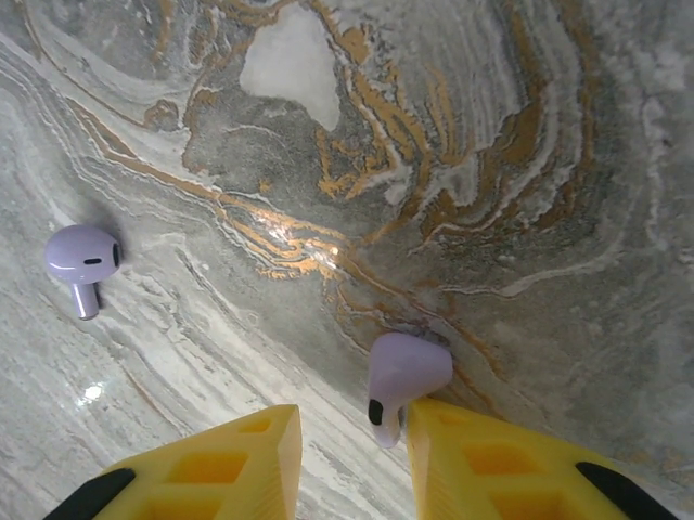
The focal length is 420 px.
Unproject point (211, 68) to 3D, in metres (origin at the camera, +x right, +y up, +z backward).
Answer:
(-0.027, 0.038, -0.082)

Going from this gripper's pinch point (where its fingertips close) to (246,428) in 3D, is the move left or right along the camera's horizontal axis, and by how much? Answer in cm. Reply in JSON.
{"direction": "left", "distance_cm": 2.0}

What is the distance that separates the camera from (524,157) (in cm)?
6.8

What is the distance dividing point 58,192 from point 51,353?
0.218ft

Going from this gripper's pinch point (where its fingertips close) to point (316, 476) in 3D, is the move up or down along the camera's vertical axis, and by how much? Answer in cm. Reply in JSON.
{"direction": "down", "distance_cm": 2.5}

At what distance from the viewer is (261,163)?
0.283ft

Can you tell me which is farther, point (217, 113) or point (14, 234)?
point (14, 234)

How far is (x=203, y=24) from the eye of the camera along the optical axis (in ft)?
0.26

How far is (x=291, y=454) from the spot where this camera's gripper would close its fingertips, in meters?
0.02

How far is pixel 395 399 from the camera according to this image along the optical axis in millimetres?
89

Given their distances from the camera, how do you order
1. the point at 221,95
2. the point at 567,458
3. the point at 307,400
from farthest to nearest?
the point at 307,400 → the point at 221,95 → the point at 567,458

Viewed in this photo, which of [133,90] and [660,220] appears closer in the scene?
[660,220]

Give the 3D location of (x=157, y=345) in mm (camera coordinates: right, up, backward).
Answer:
(-55, -25, -122)

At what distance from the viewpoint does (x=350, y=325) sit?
94mm

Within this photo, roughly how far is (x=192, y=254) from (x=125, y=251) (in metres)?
0.02

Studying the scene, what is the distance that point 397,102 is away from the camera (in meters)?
0.07

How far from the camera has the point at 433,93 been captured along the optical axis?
70 millimetres

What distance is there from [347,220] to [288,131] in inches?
0.81

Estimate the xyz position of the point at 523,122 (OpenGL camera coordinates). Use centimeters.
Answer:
(2.8, 2.2, -6.6)

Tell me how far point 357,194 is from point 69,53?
0.07 m

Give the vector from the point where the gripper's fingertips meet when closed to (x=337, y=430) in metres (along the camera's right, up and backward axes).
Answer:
(-0.004, -0.008, -0.015)

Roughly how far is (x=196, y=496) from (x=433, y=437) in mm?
38

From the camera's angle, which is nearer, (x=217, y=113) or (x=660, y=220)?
(x=660, y=220)

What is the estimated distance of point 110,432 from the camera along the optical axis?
0.15m

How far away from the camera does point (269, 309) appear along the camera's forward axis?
3.97 inches

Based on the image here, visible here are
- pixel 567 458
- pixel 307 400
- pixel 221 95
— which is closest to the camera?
pixel 567 458

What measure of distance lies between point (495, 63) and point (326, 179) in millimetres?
35
